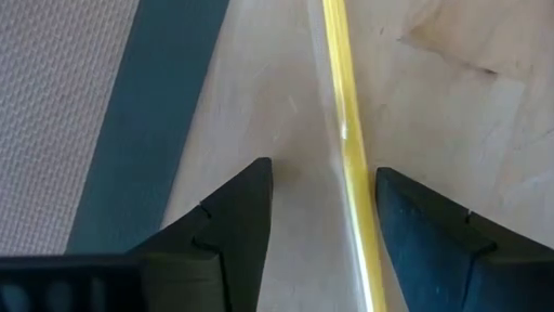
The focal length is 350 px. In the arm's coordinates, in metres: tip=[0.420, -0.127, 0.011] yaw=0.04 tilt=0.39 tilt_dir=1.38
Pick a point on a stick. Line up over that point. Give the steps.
Stick: at (341, 94)
Spot straight below the gripper: (323, 181)
Error right in the picture ~ 0.005 m
Error up in the picture ~ 0.027 m
Picture right, in the arm's axes = (cos(yaw), sin(yaw)) = (cos(0.04), sin(0.04)) = (0.999, 0.040)
Picture up, in the arm's axes = (-sin(yaw), cos(yaw)) = (-0.040, 0.999)
Move = error right * picture right + error up * picture up = 0.005 * (0.999, 0.040) + 0.027 * (-0.040, 0.999) = (0.004, 0.027) m
Goal = tip + move = (0.420, -0.127) + (0.004, 0.027) = (0.424, -0.100) m
Distance to move = sqrt(0.004**2 + 0.027**2) = 0.027 m
Already lined up (within 0.02 m)? 0.027 >= 0.02, so no
